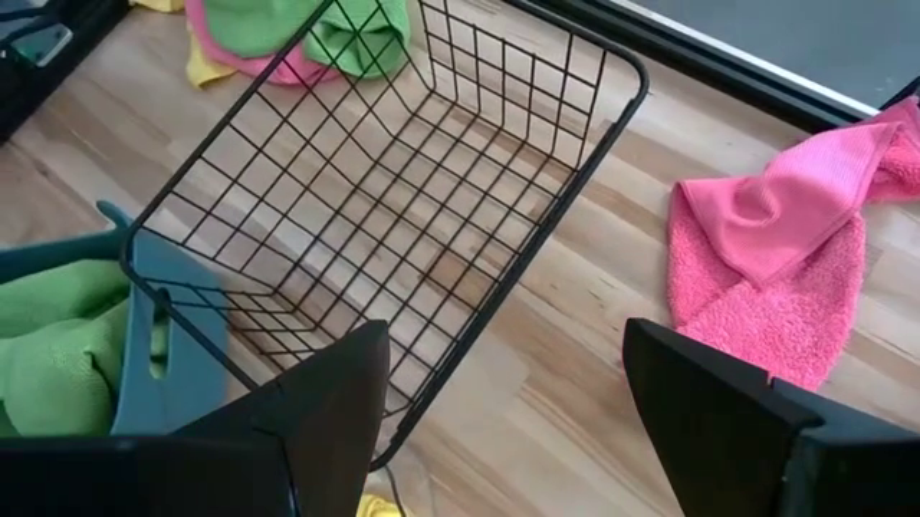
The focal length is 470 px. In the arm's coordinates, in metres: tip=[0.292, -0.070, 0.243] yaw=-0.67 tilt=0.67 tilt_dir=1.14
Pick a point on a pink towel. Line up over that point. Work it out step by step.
Pink towel: pixel (778, 246)
Spot straight below the gripper: (546, 382)
Gap right in the picture ≈ 0.167 m
Gap up in the picture ≈ 0.092 m
Picture right, in the arm's axes = (cos(yaw), sin(yaw)) = (cos(-0.67), sin(-0.67)) = (0.784, -0.621)
Picture up, in the arm's axes = (-sin(yaw), cos(yaw)) = (0.621, 0.784)
Move = gap right * picture right + gap up * picture up = 0.167 * (0.784, -0.621) + 0.092 * (0.621, 0.784) = (0.188, -0.032) m
Target = tip + move = (0.292, -0.070) + (0.188, -0.032) = (0.480, -0.102) m
Distance to move = sqrt(0.188^2 + (-0.032)^2) = 0.191 m
Lined up to begin with (within 0.02 m)? 0.191 >= 0.02, so no
